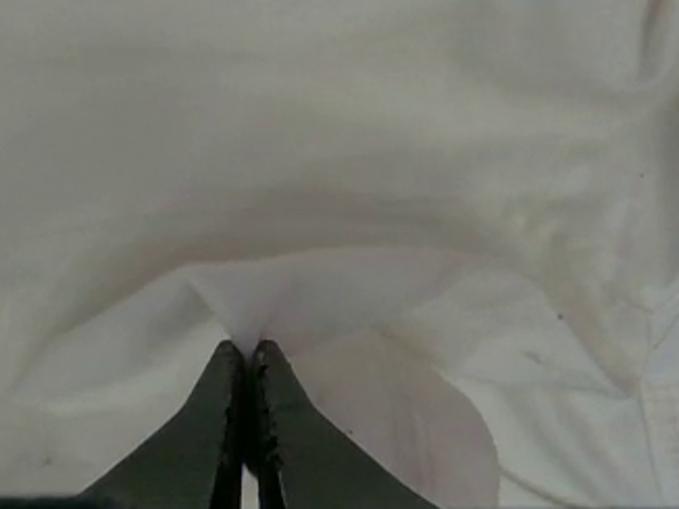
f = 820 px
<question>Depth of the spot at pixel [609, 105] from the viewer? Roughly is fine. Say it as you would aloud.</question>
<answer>eighteen centimetres</answer>
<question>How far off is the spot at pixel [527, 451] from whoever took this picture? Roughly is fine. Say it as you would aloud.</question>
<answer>twenty-four centimetres</answer>
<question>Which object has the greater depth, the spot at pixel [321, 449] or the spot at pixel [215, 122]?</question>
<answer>the spot at pixel [215, 122]</answer>
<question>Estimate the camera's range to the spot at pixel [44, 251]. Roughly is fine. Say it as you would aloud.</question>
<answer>twenty centimetres</answer>
